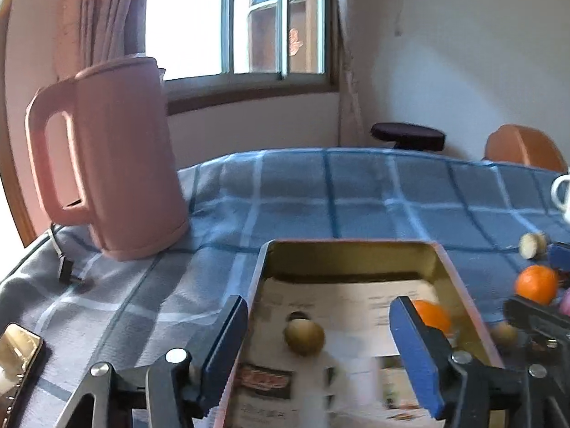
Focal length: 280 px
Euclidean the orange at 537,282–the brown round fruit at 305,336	21.8 centimetres
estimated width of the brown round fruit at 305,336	2.8 centimetres
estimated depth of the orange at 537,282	20.0 centimetres
